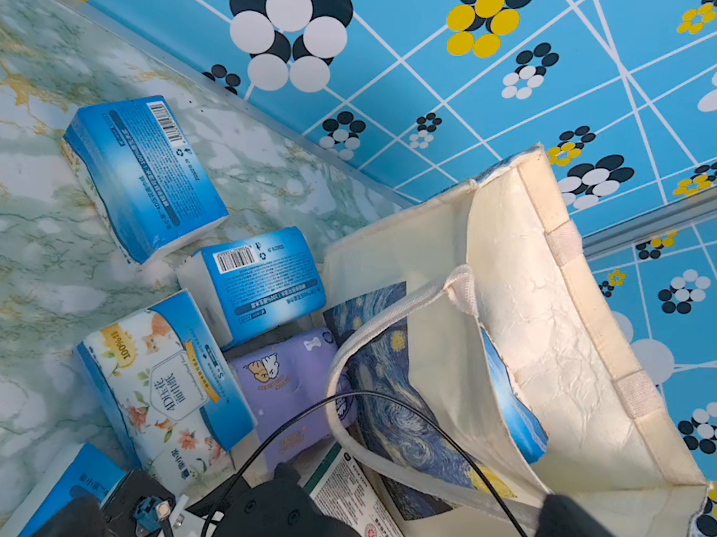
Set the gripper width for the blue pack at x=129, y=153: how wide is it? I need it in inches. 4.1 in
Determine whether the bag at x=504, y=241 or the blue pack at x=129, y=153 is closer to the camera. the blue pack
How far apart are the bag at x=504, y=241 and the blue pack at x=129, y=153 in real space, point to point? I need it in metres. 0.375 m
